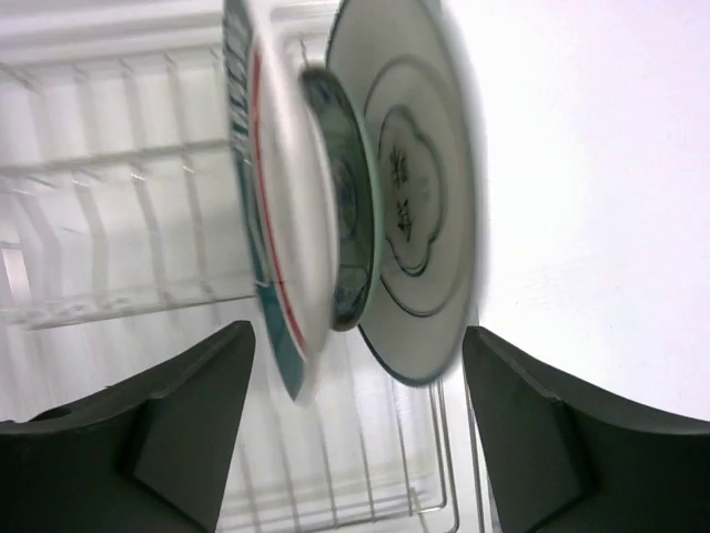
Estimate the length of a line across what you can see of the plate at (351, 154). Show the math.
Physical size ≈ 11.6 cm
Edges: (332, 74), (363, 311)
Apparent size = √((363 − 332)² + (311 − 74)²) = 239 px
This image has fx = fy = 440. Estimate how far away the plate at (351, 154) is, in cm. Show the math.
Distance = focal length × physical size ÷ apparent size = 440 × 11.6 ÷ 239 = 21.4 cm
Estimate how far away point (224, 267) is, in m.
0.33
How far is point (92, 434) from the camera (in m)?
0.06
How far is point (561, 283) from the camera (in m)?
0.35
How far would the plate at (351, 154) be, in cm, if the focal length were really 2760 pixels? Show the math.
Distance = focal length × physical size ÷ apparent size = 2760 × 11.6 ÷ 239 = 134.0 cm
